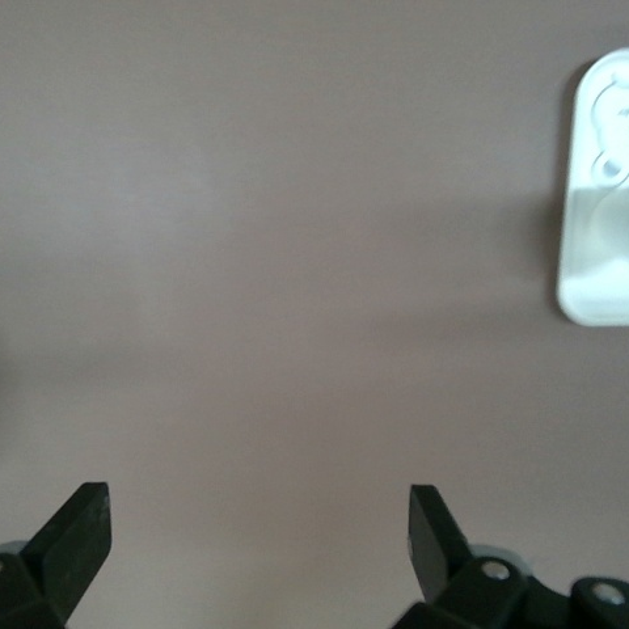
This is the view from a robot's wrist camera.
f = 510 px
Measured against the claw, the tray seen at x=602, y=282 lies right.
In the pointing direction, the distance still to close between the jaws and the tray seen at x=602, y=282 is 27.8 cm.
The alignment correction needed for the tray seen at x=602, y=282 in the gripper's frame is 27.8 cm to the right and 7.1 cm up.
